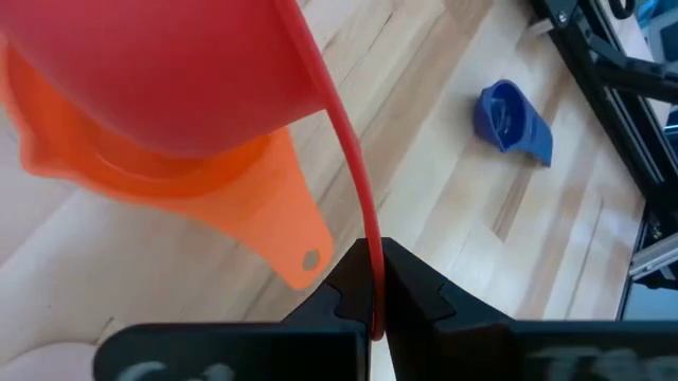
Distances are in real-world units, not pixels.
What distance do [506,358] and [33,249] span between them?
175 mm

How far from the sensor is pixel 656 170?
17.51 inches

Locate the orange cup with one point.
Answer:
[212, 181]

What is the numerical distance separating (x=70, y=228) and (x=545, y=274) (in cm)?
40.0

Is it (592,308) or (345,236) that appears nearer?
(345,236)

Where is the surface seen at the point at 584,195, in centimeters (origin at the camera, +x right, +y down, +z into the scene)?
(29.3, 0.1, 41.1)

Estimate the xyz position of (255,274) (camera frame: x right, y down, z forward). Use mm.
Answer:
(-47, 44, 188)

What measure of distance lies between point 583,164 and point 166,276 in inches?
17.91

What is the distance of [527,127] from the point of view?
0.975 ft

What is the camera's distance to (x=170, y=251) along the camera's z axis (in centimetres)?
16.5

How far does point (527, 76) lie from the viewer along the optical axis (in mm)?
345

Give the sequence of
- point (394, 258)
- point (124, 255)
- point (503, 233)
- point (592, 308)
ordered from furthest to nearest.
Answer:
point (592, 308), point (503, 233), point (124, 255), point (394, 258)

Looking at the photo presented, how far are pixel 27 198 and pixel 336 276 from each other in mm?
140

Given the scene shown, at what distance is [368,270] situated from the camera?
0.082 metres

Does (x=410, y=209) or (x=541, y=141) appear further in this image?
(x=541, y=141)

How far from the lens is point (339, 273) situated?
79mm

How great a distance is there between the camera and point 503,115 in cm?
29.2

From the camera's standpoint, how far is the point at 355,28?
0.746 ft
